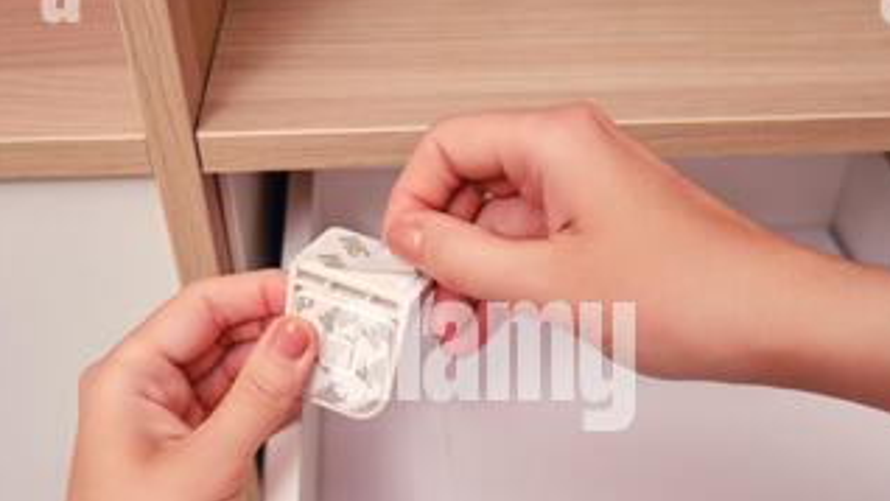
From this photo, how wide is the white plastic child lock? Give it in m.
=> approx. 0.036 metres
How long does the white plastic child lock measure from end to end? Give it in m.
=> approx. 0.055 metres
